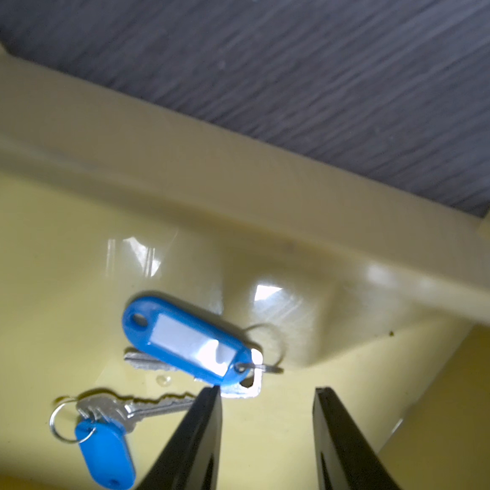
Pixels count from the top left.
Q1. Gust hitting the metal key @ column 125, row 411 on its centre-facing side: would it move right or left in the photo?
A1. left

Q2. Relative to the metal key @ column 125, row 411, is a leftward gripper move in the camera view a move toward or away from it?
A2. toward

